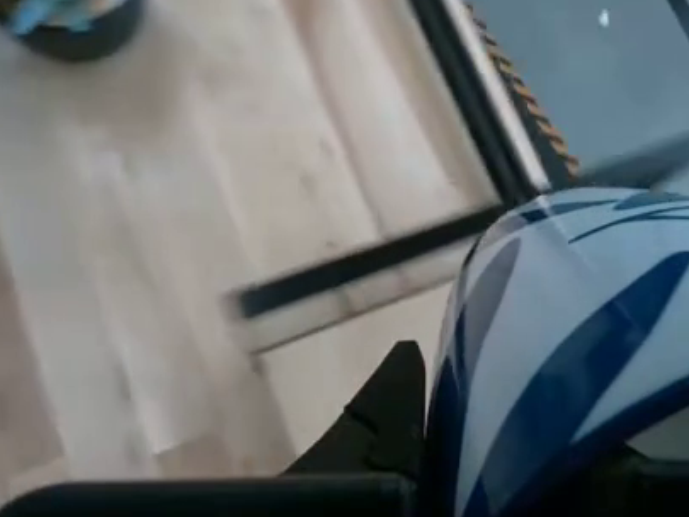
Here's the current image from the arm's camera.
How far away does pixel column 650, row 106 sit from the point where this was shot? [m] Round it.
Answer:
The camera is 1.57 m from pixel column 650, row 106.
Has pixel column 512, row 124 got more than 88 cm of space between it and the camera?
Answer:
No.
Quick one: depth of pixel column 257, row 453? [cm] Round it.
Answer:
About 34 cm.
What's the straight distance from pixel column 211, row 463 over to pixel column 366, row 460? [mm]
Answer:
About 300 mm, straight-line.
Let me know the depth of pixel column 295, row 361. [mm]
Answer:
Depth: 309 mm.
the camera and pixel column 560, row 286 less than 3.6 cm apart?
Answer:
No.
